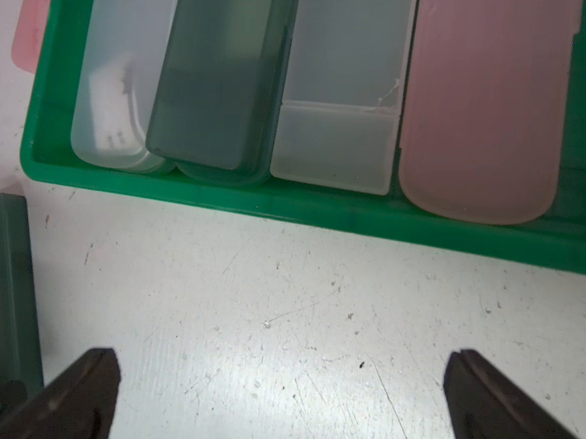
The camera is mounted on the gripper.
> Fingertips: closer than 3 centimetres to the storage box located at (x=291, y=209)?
no
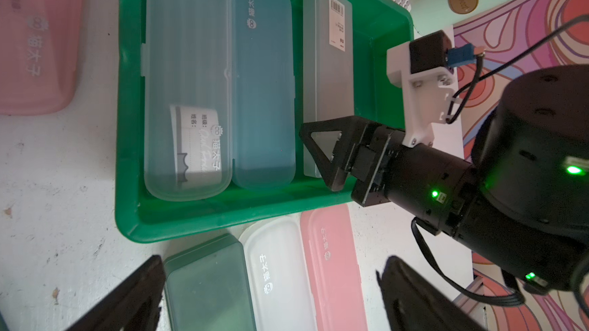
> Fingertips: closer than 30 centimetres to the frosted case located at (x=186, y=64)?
yes
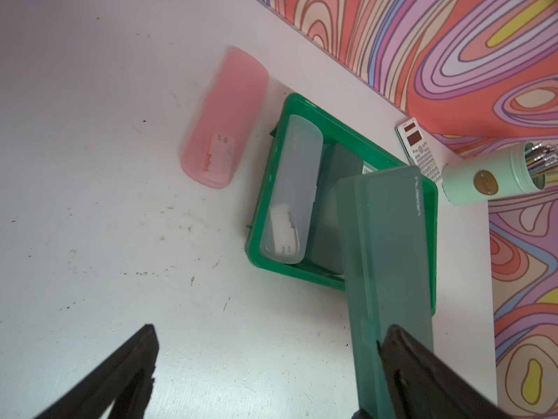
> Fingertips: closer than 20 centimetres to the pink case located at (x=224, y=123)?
no
